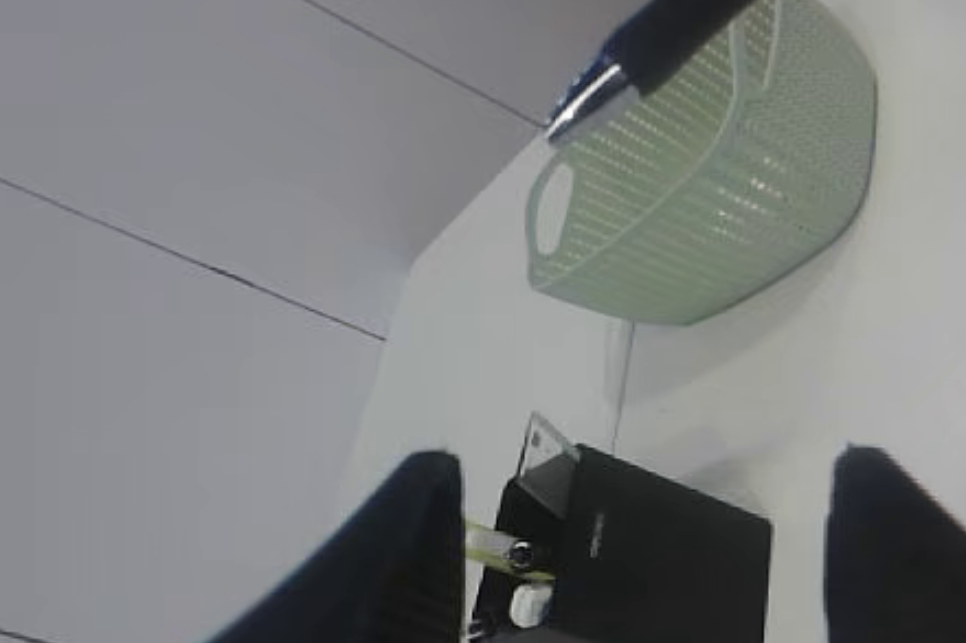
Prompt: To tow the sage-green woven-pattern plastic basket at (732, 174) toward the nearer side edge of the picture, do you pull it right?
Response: Yes

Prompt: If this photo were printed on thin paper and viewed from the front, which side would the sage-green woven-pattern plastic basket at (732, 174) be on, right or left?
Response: Right

